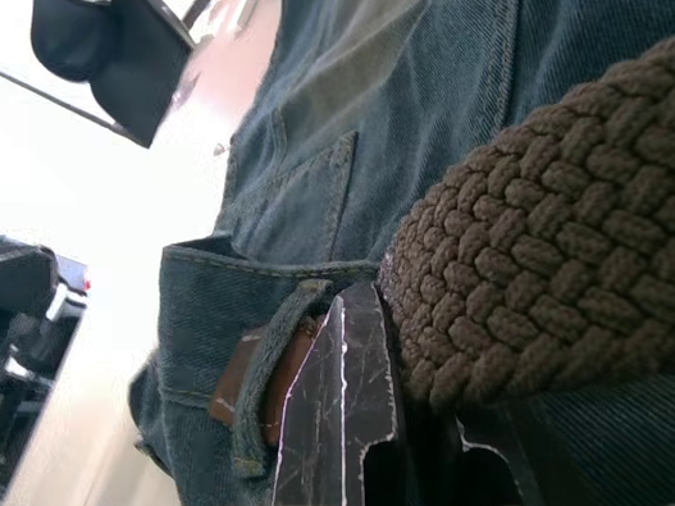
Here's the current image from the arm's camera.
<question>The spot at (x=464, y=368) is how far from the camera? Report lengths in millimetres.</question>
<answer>about 60 millimetres</answer>
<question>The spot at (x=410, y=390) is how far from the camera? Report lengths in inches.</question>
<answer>about 2.5 inches</answer>
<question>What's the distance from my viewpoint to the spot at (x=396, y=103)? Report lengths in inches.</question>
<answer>about 8.1 inches</answer>
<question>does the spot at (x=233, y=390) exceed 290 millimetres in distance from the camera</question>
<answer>no</answer>
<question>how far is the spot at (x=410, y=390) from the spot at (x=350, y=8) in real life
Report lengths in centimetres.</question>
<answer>about 29.3 centimetres</answer>
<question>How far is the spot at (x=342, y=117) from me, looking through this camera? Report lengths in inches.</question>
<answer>about 9.9 inches</answer>
